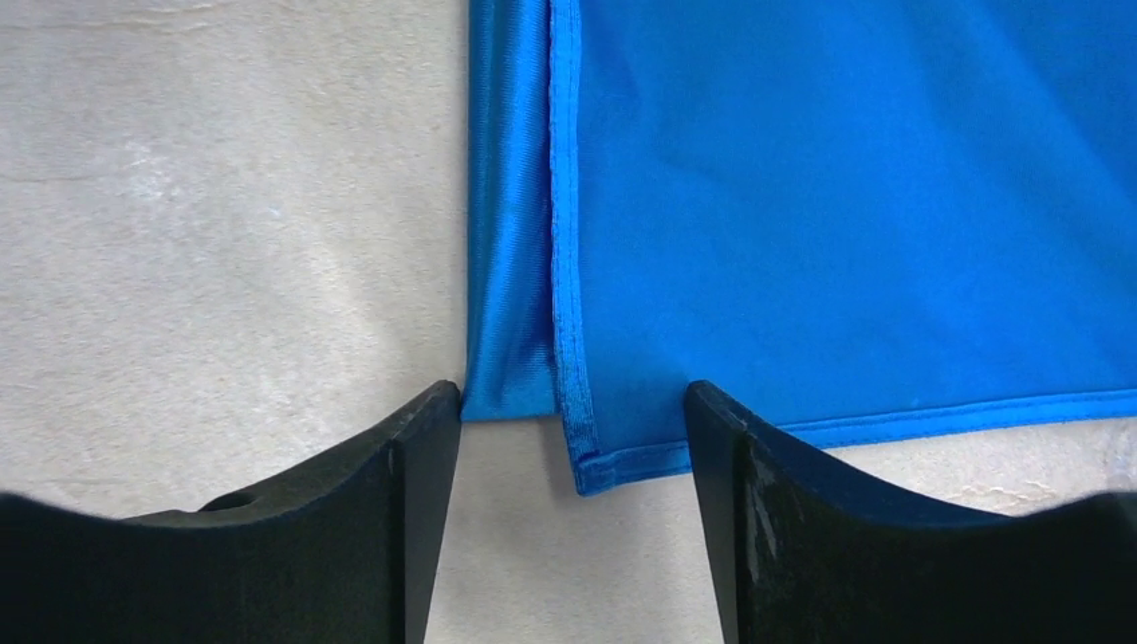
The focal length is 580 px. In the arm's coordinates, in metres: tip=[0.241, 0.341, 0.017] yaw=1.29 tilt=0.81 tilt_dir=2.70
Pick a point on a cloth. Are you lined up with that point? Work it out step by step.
Cloth: at (799, 188)
Spot straight below the gripper: (573, 391)
Offset right in the image ≈ 0.064 m
Offset up in the image ≈ 0.053 m
Image right, in the arm's axes = (cos(yaw), sin(yaw)) = (cos(1.29), sin(1.29)) = (0.277, 0.961)
Image up, in the arm's axes = (-sin(yaw), cos(yaw)) = (-0.961, 0.277)
Move = offset right · image right + offset up · image up = 0.064 · (0.277, 0.961) + 0.053 · (-0.961, 0.277) = (-0.033, 0.076) m
Goal = tip + move = (0.241, 0.341) + (-0.033, 0.076) = (0.208, 0.417) m
Length of the move = √((-0.033)² + 0.076²) = 0.083 m
Lined up (within 0.02 m)? 0.083 ≥ 0.02, so no
